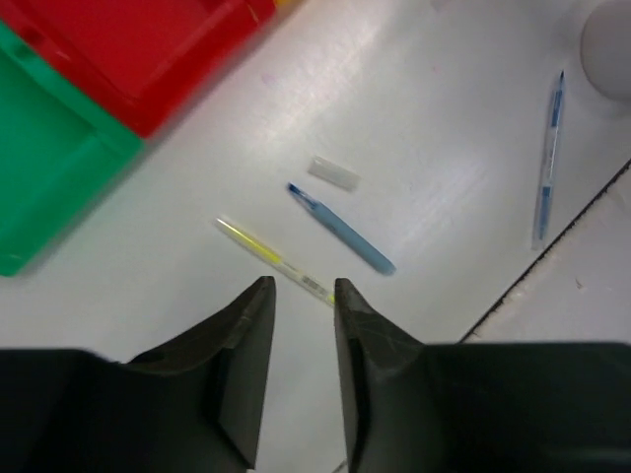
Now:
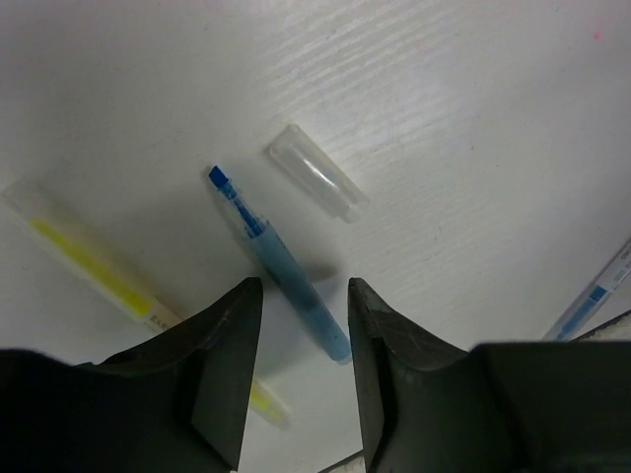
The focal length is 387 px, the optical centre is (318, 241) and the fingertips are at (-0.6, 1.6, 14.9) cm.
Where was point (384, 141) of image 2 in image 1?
[355, 149]
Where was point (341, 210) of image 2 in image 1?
[352, 187]
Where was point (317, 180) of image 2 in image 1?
[335, 176]
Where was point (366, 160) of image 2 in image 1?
[352, 160]
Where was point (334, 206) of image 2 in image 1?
[347, 186]
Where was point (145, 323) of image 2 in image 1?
[279, 267]
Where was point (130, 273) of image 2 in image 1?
[268, 244]
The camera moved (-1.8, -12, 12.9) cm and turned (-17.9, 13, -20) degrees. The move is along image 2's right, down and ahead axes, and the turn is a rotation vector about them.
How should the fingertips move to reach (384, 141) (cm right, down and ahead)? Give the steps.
Same point in image 1: (355, 149)
Lens distortion: small
Without the rotation = (355, 149) rotated by (17.9, -13, 20) degrees = (323, 15)
Parallax in y = 15 - 141 = -126 px
Pixels from centre = 15 - 241 = -226 px
Depth = (focal length * move down - pixels from centre * move ahead) / parallax = (387 * (-12) - (-226) * 12.9) / (-126) = (-4644 - (-2915.4)) / (-126) = -1728.6 / (-126) = 13.7 cm
Right of the camera = (x - centre x) * depth / focal length = (384 - 318) * 13.7 / 387 = 2.3 cm
Down from the camera = (y - centre y) * depth / focal length = (141 - 241) * 13.7 / 387 = -3.5 cm
From the fingertips = (right, down, depth) - fingertips = (2.3, -3.5, 13.7) - (-0.6, 1.6, 14.9) = (2.9, -5.1, -1.2) cm
If I closed now, would that point be between the fingertips? no
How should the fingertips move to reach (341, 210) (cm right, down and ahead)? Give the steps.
Same point in image 1: (352, 187)
Lens distortion: small
Without the rotation = (352, 187) rotated by (17.9, -13, 20) degrees = (305, 57)
Parallax in y = 57 - 210 = -153 px
Pixels from centre = 57 - 241 = -184 px
Depth = (focal length * move down - pixels from centre * move ahead) / parallax = (387 * (-12) - (-184) * 12.9) / (-153) = (-4644 - (-2373.6)) / (-153) = -2270.4 / (-153) = 14.8 cm
Right of the camera = (x - centre x) * depth / focal length = (341 - 318) * 14.8 / 387 = 0.9 cm
Down from the camera = (y - centre y) * depth / focal length = (210 - 241) * 14.8 / 387 = -1.2 cm
From the fingertips = (right, down, depth) - fingertips = (0.9, -1.2, 14.8) - (-0.6, 1.6, 14.9) = (1.5, -2.8, -0.1) cm
If I closed now, would that point be between the fingertips? no
